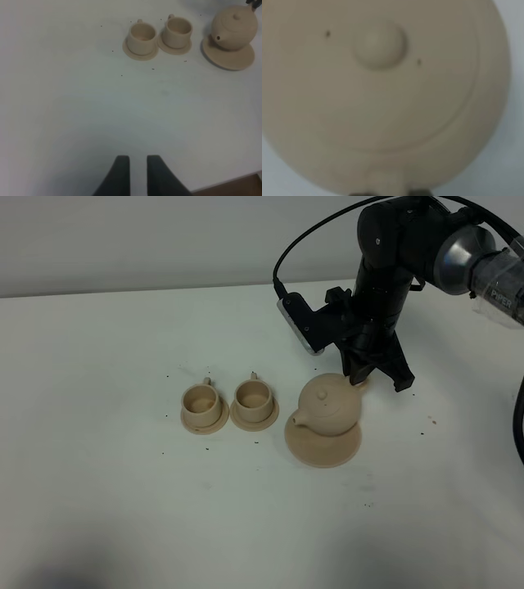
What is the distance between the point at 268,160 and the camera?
19.1cm

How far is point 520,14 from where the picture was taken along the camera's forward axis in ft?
0.636

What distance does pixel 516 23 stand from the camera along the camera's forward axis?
0.195 m

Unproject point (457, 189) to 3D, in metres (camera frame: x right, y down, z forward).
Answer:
(0.037, 0.053, 0.209)

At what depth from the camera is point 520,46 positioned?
19.8 cm

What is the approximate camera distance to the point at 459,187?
0.209 meters

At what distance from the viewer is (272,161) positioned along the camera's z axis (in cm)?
19.2

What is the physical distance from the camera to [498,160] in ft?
0.689

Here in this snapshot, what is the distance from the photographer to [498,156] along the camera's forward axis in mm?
210

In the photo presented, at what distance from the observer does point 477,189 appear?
0.211 m
